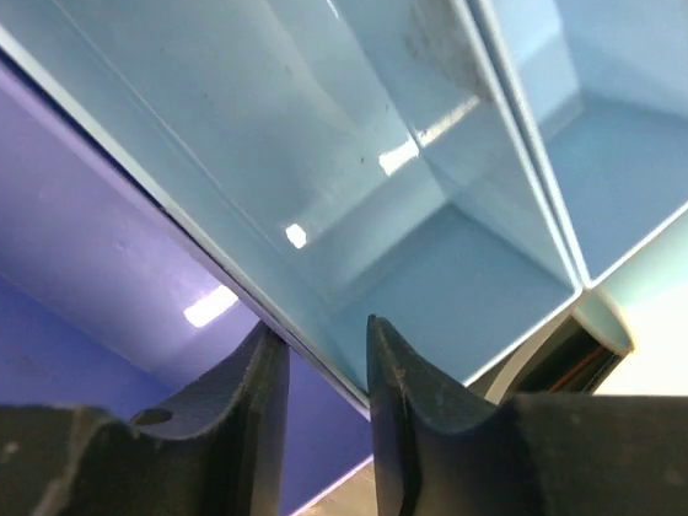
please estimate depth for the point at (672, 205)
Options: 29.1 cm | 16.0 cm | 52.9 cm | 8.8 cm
16.0 cm
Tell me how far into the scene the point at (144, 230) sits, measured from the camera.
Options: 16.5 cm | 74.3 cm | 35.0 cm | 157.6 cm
16.5 cm
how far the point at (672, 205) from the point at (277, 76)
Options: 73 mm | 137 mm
137 mm
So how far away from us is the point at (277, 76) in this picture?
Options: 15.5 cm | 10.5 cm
15.5 cm
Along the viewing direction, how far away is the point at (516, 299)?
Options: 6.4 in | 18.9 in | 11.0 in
6.4 in
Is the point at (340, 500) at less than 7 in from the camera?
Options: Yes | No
No
